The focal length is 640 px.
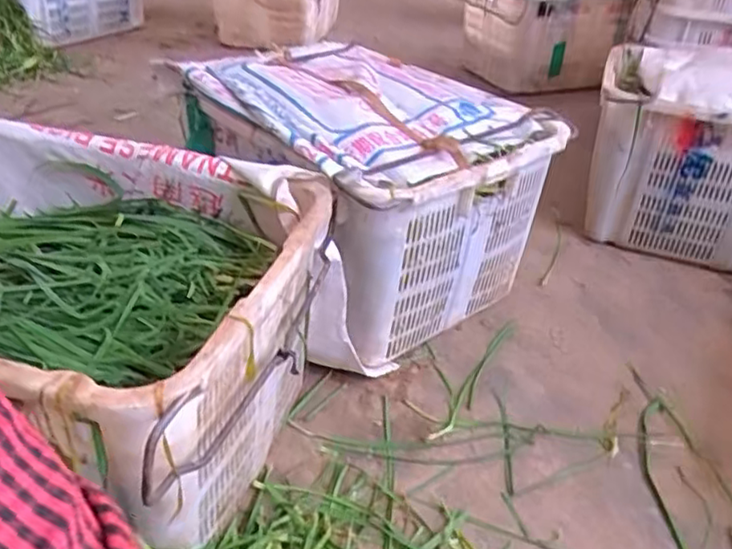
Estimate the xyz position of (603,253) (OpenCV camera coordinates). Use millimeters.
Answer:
(556, -50, 1505)

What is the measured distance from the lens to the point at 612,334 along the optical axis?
125.1 centimetres

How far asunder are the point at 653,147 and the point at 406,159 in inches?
29.25

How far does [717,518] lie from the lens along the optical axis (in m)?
0.918

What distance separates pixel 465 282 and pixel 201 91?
0.548 metres

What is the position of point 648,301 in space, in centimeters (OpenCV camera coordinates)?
(59.5, 5.7, 135.6)

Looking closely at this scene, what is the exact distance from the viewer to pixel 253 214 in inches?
36.23

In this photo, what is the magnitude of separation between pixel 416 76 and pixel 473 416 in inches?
24.80

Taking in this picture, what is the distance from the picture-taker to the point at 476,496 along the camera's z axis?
3.002 ft

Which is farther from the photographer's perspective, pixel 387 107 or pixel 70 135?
pixel 387 107

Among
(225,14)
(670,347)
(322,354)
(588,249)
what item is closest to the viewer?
(322,354)

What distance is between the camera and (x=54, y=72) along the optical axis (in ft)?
6.946

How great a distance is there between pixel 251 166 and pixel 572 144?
106.4 cm

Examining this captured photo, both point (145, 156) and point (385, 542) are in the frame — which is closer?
point (385, 542)

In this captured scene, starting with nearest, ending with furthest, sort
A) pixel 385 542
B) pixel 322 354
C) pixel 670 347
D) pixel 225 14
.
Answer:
1. pixel 385 542
2. pixel 322 354
3. pixel 670 347
4. pixel 225 14

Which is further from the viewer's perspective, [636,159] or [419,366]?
[636,159]

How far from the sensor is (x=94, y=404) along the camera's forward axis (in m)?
0.534

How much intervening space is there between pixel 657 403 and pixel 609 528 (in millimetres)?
296

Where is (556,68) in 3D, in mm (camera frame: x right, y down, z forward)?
(688, -743, 2326)

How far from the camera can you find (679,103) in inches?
51.93

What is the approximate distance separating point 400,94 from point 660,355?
26.83 inches

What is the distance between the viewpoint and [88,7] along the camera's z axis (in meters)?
2.324

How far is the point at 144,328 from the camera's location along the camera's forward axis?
2.443ft
